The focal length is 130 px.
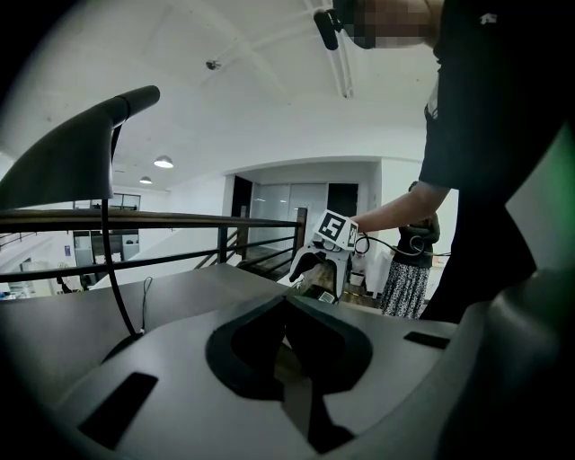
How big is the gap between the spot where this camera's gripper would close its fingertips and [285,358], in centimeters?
22.0

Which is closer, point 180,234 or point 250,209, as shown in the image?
point 180,234

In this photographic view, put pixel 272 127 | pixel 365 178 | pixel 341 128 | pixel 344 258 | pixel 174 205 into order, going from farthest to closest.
1. pixel 174 205
2. pixel 365 178
3. pixel 272 127
4. pixel 341 128
5. pixel 344 258

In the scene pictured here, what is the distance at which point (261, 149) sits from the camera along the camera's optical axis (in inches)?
103.21

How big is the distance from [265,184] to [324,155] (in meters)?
3.314

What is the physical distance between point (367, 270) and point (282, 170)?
402.1cm

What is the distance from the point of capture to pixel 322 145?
80.87 inches

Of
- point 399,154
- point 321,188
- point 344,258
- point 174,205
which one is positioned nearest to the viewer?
point 344,258

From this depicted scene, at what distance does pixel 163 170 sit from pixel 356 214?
7386 mm

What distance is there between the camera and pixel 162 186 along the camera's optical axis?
4.600m

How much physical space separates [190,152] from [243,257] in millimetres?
4254

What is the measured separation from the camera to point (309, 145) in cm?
216.6

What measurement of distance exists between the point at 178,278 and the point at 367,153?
259.7 centimetres

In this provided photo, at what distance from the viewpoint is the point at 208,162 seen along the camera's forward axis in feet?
11.252

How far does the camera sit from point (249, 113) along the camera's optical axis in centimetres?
269.0

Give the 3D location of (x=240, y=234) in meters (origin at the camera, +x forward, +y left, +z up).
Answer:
(3.039, 1.018, -0.040)

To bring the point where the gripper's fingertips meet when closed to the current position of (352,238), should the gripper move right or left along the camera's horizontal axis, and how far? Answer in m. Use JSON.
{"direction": "right", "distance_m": 0.145}

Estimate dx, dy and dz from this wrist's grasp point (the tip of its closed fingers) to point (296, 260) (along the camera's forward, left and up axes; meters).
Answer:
(0.240, -0.025, -0.022)

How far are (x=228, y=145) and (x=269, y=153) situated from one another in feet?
4.662

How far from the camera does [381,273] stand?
2031 mm

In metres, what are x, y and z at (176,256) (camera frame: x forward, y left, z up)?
(0.642, 0.611, -0.137)

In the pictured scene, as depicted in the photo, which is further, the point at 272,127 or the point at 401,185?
the point at 272,127

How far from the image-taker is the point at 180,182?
4.124 metres

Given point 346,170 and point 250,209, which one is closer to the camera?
point 346,170

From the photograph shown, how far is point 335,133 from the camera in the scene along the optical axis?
6.341 ft

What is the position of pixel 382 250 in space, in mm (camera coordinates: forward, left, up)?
(2002, -1668, -306)

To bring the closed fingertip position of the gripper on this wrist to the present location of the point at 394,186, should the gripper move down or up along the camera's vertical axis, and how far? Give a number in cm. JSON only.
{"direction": "up", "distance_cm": 73.8}
